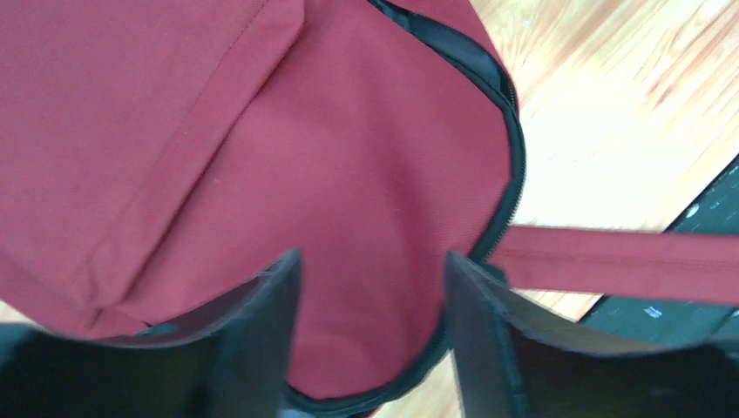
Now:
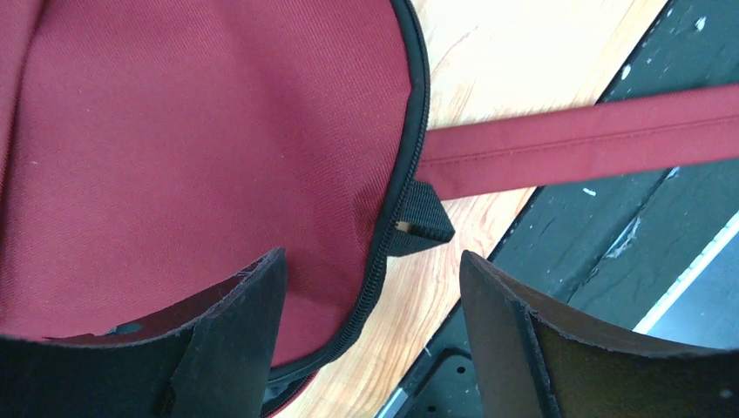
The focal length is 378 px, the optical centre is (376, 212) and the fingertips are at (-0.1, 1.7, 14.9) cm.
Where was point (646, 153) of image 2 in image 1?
[712, 286]
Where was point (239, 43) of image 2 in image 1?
[383, 129]
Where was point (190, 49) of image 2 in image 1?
[347, 126]
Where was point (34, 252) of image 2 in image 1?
[185, 247]
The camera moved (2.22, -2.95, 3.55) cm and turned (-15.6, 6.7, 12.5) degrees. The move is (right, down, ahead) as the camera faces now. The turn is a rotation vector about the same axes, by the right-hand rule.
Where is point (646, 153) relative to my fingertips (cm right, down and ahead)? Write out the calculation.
In image 1: (712, 286)
Lens distortion: small
Without the rotation = (712, 286) rotated by (15.6, -6.7, -12.5) degrees = (639, 117)
Parallax in y = 117 - 153 = -36 px
Pixels from centre = 117 - 212 = -95 px
Depth = (focal length * move down - pixels from centre * move ahead) / parallax = (378 * (-2.95) - (-95) * 3.55) / (-36) = (-1115.1 - (-337.25)) / (-36) = -777.85 / (-36) = 21.6 cm
Right of the camera ~ 15.7 cm
Down from the camera ~ -3.4 cm
From the fingertips = (right, down, depth) - fingertips = (15.7, -3.4, 21.6) - (-0.1, 1.7, 14.9) = (15.8, -5.1, 6.7) cm
Would the fingertips close on that exact spot? no
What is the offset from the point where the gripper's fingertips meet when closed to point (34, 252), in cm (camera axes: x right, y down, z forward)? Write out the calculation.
In image 1: (185, 247)
Lens distortion: small
Without the rotation = (185, 247) rotated by (15.6, -6.7, -12.5) degrees = (128, 192)
Parallax in x = 128 - 34 = 94 px
Pixels from centre = 128 - 376 = -248 px
Depth = (focal length * move right - pixels from centre * move ahead) / parallax = (378 * 2.22 - (-248) * 3.55) / 94 = (839.16 - (-880.4)) / 94 = 1719.56 / 94 = 18.3 cm
Right of the camera ~ -16.8 cm
Down from the camera ~ 2.0 cm
From the fingertips = (right, down, depth) - fingertips = (-16.8, 2.0, 18.3) - (-0.1, 1.7, 14.9) = (-16.7, 0.3, 3.4) cm
Would the fingertips close on that exact spot? no
